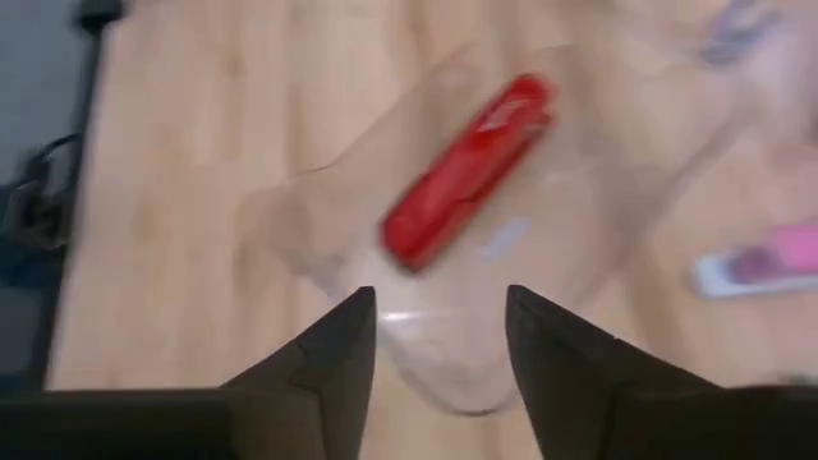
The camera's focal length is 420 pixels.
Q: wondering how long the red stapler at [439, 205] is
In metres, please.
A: approximately 0.169 m
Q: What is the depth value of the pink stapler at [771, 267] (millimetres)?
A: approximately 235 mm
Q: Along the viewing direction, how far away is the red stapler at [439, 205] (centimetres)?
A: approximately 28.5 cm
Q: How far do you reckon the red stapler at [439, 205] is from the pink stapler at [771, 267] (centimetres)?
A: approximately 19.7 cm
